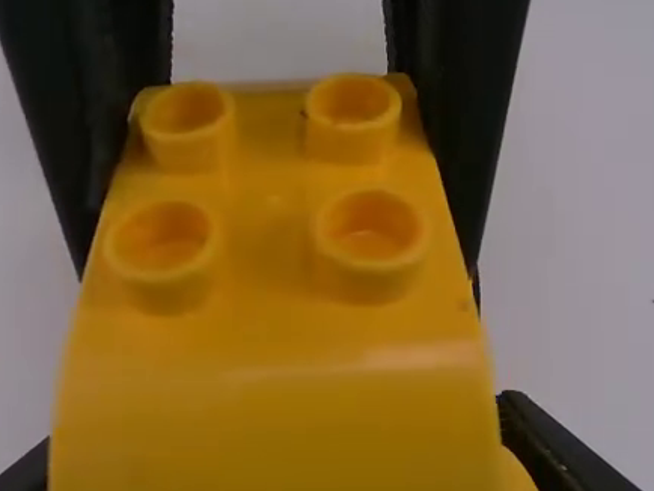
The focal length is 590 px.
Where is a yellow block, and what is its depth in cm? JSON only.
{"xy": [276, 407], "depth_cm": 4.6}
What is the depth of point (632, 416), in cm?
10.4
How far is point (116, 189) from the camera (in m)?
0.06
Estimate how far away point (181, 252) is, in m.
0.06
